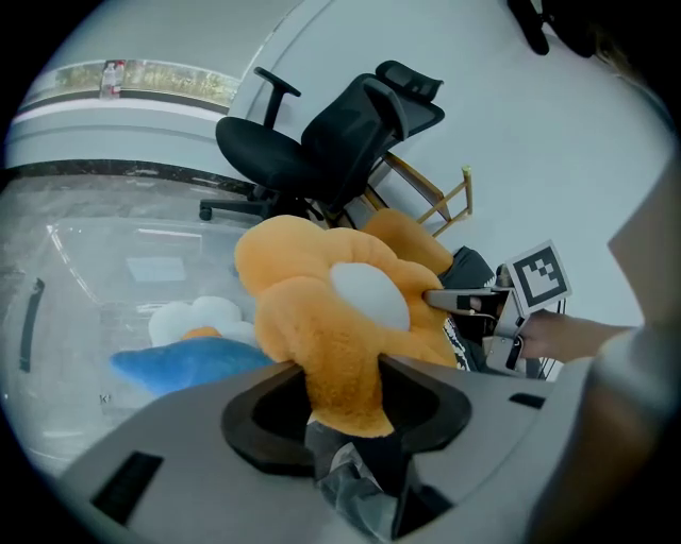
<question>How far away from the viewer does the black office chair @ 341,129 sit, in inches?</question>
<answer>approx. 22.8 in</answer>
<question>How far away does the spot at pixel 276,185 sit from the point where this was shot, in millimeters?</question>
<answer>approx. 372 mm</answer>
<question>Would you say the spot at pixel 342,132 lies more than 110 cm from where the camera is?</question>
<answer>no</answer>
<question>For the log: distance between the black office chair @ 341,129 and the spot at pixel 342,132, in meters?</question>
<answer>approx. 0.021 m</answer>
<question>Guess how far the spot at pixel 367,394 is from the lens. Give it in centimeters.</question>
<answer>approx. 8.0 cm</answer>
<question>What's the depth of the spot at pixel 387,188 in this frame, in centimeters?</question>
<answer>approx. 101.6 cm</answer>
